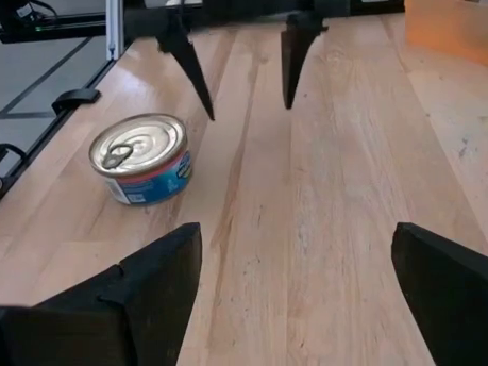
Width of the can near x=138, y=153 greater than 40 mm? yes
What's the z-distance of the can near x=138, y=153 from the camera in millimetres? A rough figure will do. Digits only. 288
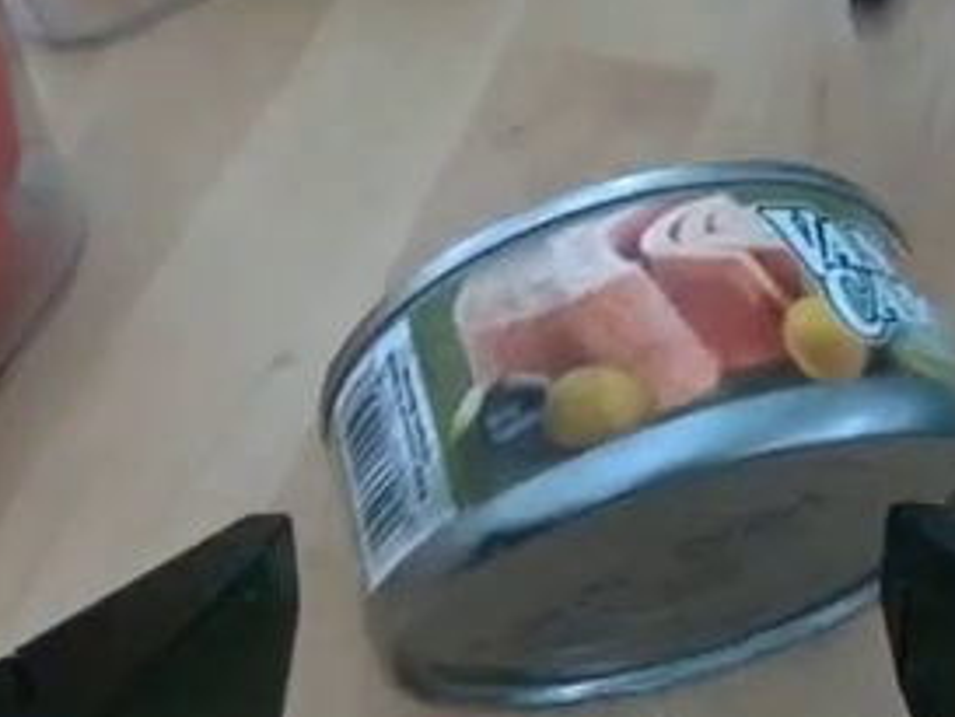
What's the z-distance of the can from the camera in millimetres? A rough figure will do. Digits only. 126
